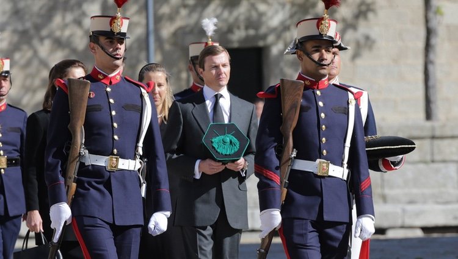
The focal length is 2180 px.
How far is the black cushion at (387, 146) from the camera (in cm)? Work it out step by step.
Edge pixels: (365, 149), (415, 143)
Physical span ≈ 30.8 cm
Apparent span = √((415 - 365)² + (149 - 143)²) = 50 px
Distance = focal length · physical span / apparent span = 2180 · 30.8 / 50 = 1342.9 cm
